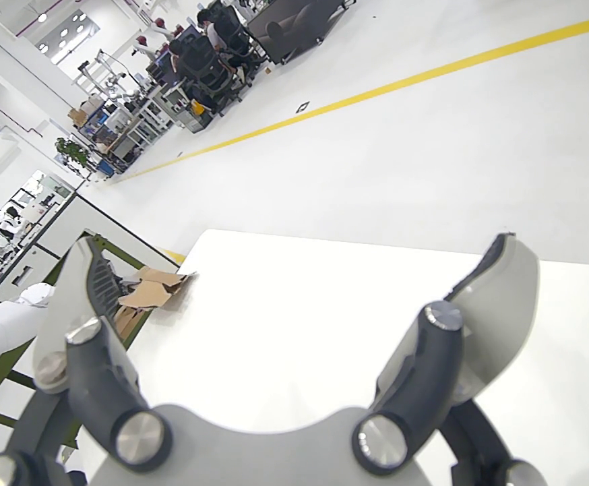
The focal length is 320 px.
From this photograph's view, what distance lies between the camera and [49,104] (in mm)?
4768

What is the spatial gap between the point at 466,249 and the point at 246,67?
3918 millimetres

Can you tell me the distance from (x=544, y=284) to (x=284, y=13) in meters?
3.47

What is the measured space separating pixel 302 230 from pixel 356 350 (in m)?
1.32

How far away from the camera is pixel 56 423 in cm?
7.0

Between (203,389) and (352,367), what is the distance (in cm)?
28.4

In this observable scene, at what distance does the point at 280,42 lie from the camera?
3.10m

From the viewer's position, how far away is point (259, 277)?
0.64 metres

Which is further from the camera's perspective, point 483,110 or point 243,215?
point 243,215

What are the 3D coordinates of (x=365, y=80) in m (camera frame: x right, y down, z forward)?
(0.516, -1.205, 2.264)

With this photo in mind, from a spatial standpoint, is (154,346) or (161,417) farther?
(154,346)

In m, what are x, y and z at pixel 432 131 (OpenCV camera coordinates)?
(0.660, -0.546, 1.519)

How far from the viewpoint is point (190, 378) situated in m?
0.59

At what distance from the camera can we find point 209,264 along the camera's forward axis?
0.79 metres

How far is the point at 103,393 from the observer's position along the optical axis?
64 mm

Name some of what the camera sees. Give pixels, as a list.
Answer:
- carton (151, 288)

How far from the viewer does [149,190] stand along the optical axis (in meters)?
4.28

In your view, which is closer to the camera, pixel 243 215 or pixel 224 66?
pixel 243 215
